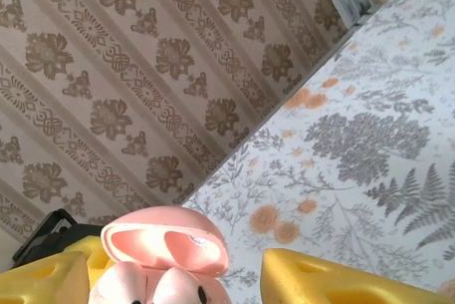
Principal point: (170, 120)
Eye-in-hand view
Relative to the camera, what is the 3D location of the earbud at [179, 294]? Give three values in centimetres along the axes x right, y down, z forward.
0.3, 5.2, 11.5
